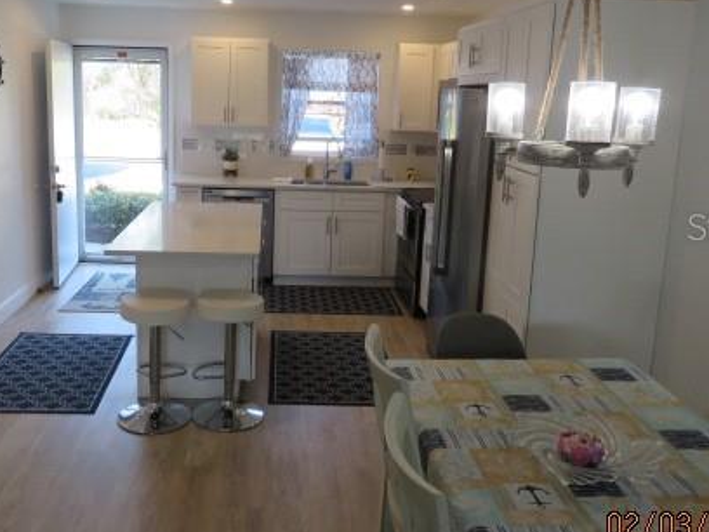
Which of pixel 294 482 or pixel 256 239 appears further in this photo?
pixel 256 239

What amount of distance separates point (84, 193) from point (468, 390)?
5188 millimetres

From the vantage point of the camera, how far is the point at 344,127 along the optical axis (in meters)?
6.42

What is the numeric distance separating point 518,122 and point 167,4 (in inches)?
180

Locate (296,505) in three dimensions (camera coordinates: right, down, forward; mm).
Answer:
(-250, 1000, 2978)

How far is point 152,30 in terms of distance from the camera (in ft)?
19.8

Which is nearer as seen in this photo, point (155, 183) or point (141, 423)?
point (141, 423)

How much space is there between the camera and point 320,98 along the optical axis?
6.34m

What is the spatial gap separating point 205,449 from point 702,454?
2.17m

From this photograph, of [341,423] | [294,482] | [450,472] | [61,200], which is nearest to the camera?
[450,472]

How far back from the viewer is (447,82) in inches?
195

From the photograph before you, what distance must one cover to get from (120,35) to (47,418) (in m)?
3.81

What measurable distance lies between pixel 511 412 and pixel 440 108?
10.2 ft

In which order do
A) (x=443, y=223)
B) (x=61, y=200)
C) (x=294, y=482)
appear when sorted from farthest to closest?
(x=61, y=200) > (x=443, y=223) > (x=294, y=482)

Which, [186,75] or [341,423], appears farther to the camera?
[186,75]

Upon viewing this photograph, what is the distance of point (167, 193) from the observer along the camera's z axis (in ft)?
21.3

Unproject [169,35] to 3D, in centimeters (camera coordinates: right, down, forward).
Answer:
(-166, -207, 605)

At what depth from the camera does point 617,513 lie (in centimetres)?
170

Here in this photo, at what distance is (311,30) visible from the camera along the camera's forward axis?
6132mm

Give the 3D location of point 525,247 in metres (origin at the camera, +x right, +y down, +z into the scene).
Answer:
(0.84, -0.09, 3.54)

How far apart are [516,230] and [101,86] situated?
14.3ft

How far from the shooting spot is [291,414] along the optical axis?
12.4ft

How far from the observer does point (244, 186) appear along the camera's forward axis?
5.89m
